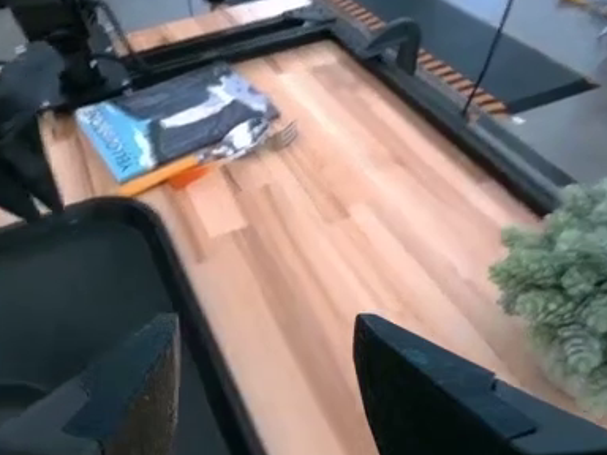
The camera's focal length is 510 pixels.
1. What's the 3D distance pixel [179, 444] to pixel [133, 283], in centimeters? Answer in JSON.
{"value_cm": 16.3}
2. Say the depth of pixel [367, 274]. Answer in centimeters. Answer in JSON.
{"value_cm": 48.2}
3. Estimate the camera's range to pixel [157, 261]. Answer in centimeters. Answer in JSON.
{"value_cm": 47.9}
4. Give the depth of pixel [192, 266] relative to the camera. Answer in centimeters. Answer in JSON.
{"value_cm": 48.1}
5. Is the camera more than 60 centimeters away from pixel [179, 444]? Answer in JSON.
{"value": false}
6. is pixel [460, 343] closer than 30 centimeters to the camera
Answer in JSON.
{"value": false}
